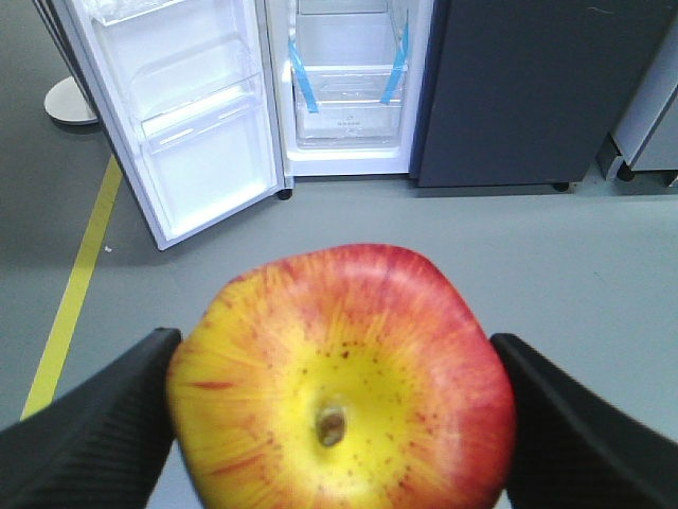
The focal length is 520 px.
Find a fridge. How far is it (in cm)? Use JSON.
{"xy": [225, 100], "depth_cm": 112.1}
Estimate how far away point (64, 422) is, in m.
0.081
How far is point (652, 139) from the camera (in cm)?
139.4
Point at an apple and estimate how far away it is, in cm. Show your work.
Pixel: (337, 381)
Endpoints: (167, 376), (506, 376)
Span in pixels = 506 - 167 = 339 px
Physical span ≈ 6.4 cm
Distance from the camera = focal length * physical span / span in pixels = 520 * 6.4 / 339 = 9.8 cm
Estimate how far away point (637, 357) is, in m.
1.202
